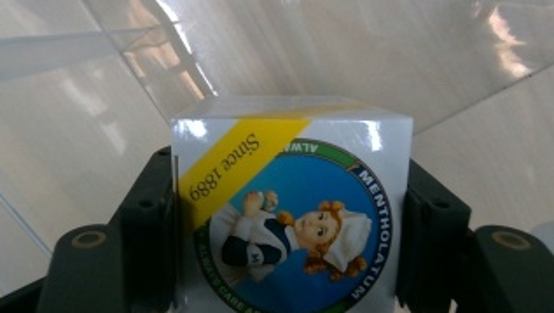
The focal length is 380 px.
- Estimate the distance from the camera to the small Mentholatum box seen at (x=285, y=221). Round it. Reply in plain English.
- The camera is 3 inches from the small Mentholatum box seen at (x=285, y=221).
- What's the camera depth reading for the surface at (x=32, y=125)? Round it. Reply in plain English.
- It's about 6 inches away.
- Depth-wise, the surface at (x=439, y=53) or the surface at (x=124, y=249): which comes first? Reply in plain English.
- That's the surface at (x=124, y=249).
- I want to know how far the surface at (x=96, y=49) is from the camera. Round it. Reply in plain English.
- Roughly 6 inches.
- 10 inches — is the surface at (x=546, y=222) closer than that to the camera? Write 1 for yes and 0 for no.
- 1
